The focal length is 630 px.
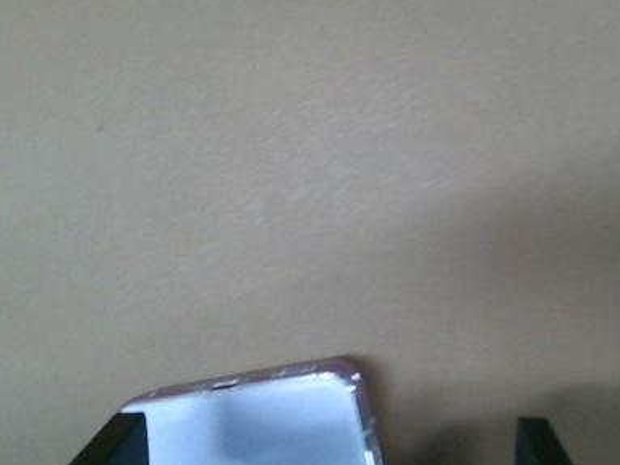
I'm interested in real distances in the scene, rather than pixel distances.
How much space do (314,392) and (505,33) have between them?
10.9 cm

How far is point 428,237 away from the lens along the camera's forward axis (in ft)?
0.57

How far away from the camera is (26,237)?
211mm

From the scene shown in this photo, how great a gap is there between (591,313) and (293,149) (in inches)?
3.73

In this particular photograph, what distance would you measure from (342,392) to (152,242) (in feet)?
0.25

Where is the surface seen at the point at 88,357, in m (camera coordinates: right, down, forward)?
(-0.069, 0.039, 0.207)

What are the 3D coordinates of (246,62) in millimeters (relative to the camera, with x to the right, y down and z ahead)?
(-18, -50, 186)

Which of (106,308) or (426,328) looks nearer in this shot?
(426,328)

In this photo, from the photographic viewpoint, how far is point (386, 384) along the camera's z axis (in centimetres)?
17.9

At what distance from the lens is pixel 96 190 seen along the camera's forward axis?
20.3cm

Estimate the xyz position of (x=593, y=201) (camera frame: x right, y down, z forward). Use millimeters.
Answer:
(75, -8, 160)

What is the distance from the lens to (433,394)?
0.576 feet

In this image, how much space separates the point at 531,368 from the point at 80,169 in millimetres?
149

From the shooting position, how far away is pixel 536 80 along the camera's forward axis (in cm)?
16.2

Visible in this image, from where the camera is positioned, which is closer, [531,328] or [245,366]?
[531,328]

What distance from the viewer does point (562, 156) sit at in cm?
16.1

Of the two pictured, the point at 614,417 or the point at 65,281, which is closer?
the point at 614,417

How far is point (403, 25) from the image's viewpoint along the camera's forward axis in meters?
0.17

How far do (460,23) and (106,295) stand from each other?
13.5 cm

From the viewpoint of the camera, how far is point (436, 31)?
0.555 ft

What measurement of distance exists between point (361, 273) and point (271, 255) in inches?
1.09
